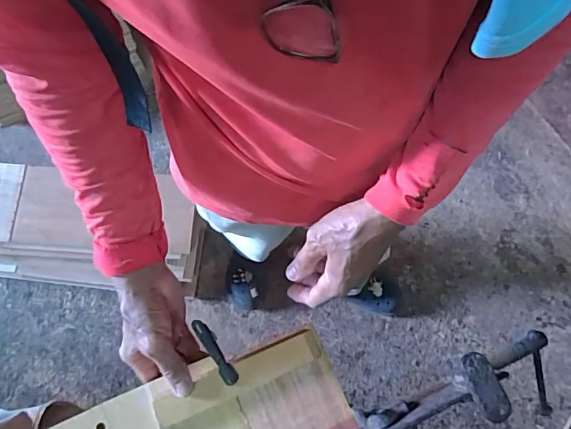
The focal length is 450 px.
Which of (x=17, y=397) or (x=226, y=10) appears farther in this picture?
(x=17, y=397)

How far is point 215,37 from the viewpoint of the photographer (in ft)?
0.818

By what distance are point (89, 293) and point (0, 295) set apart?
0.821ft

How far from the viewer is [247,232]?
27.57 inches

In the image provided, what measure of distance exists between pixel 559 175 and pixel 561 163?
0.048 meters

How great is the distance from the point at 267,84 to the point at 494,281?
1.376 meters

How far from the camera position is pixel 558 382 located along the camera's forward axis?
134.2 cm

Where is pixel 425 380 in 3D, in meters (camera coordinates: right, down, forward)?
(0.411, 0.486, 1.327)

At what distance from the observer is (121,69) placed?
32.8 centimetres

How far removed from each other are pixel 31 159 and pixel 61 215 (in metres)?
0.408

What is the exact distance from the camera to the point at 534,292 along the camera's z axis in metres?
1.437

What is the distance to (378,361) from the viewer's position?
4.372 feet

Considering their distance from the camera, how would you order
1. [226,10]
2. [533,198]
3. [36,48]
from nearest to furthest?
[226,10] < [36,48] < [533,198]

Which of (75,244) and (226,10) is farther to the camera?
(75,244)

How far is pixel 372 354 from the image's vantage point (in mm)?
1337

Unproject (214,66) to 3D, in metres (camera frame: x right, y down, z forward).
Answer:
(-0.043, -0.089, 0.273)

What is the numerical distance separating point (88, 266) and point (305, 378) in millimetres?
956

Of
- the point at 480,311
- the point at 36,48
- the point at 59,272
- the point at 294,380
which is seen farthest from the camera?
the point at 480,311

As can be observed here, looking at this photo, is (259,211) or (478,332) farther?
(478,332)

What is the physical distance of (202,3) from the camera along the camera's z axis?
0.745 feet

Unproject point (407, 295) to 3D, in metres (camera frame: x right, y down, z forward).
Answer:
(0.379, 0.250, 1.403)

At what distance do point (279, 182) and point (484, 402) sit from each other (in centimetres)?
29.3

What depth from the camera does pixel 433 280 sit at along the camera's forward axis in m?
1.407
